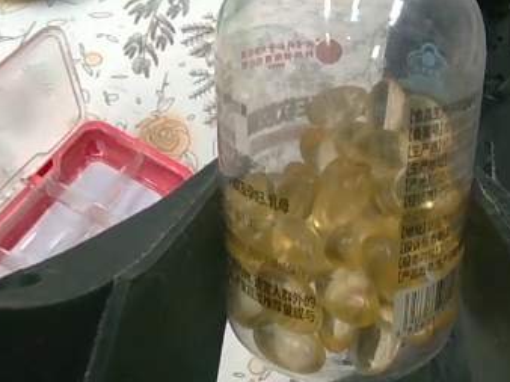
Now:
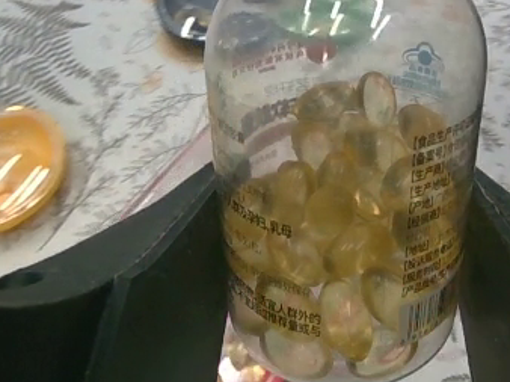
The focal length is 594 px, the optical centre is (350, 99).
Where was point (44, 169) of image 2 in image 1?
out of view
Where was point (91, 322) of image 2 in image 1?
on the gripper
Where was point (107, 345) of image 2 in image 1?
on the gripper
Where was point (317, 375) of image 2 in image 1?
moved
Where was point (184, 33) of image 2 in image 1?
out of view
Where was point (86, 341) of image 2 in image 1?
on the gripper
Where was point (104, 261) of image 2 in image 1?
on the gripper
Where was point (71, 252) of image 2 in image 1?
on the gripper
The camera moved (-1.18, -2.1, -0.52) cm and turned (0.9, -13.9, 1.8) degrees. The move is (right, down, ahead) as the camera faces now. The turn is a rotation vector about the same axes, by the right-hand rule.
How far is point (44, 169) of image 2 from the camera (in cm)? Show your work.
In image 1: out of view, so can't triangulate
Estimated depth ~ 31.1 cm
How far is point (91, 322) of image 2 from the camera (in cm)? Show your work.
In image 1: it moves with the camera, so can't triangulate
Estimated depth ~ 6.3 cm
